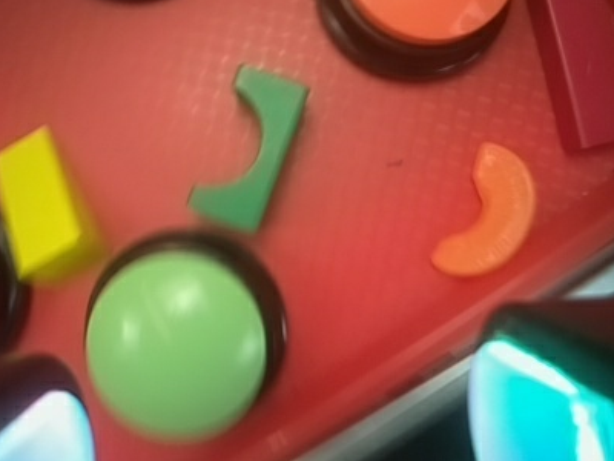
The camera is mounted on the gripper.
How far apart, point to point, are the spot at x=433, y=2 and the spot at x=488, y=120? Use cm.
7.0
Give the depth of the spot at x=381, y=311 relative to the camera. Use cm.
25.3
depth from camera for the spot at x=66, y=97
Use cm.
24.7
Which of the spot at x=433, y=2 and the spot at x=514, y=53 is at the front, depth-wise?
spot at x=433, y=2
does the camera sit more than 20 centimetres from the spot at x=71, y=76
Write 1 for yes and 0 for no.
1
How far is the spot at x=94, y=180 located from the spot at x=381, y=311? Use cm.
15.7
